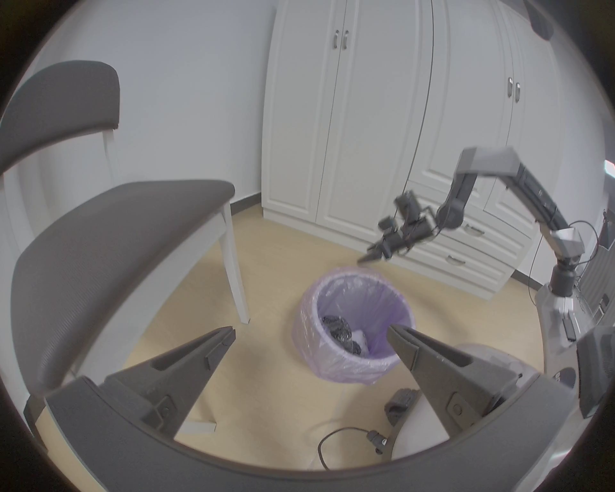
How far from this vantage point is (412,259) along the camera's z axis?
31.57 inches

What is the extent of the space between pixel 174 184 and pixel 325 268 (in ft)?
2.194

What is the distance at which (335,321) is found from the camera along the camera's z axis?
37.2 cm

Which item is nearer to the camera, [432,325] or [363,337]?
[363,337]

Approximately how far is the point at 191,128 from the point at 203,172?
0.249m

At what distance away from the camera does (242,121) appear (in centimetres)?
85.8

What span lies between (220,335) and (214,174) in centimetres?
103.9

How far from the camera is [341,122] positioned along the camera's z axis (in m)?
0.632

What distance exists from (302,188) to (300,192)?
2.5 centimetres

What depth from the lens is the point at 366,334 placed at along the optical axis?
0.424 metres

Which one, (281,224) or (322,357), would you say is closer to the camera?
(322,357)

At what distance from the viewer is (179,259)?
18.4 cm

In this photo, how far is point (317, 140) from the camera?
72.1 cm

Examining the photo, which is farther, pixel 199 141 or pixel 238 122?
pixel 238 122

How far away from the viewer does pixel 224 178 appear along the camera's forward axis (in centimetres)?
93.2

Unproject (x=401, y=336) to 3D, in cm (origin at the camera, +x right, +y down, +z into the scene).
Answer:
(4.9, 4.6, 7.2)

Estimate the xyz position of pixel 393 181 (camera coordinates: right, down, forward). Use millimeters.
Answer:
(390, -297, 663)

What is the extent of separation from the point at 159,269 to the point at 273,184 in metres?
0.903

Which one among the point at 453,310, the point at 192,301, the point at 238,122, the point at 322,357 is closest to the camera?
the point at 322,357

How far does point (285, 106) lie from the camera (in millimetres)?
689

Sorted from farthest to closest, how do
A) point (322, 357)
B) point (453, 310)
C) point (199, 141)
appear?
point (199, 141), point (453, 310), point (322, 357)

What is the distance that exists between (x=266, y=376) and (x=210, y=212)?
432mm

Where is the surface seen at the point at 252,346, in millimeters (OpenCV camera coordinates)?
(-161, 296, 439)
